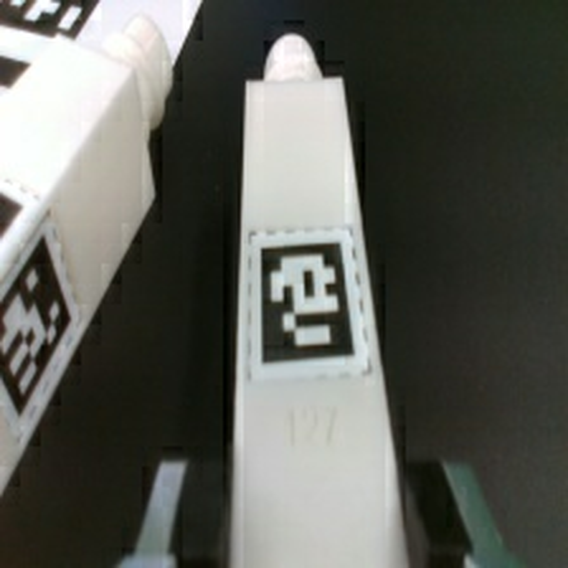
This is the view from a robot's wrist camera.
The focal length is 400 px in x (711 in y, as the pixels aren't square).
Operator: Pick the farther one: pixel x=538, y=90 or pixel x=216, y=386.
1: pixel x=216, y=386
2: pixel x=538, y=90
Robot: 2
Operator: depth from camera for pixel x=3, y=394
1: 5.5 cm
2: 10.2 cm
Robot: 2
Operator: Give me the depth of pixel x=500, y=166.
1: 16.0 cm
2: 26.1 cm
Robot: 1
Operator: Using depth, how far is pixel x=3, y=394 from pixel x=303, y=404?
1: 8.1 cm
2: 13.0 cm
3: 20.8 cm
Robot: 1
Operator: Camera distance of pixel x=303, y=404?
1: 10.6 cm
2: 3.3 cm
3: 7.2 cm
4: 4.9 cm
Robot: 3
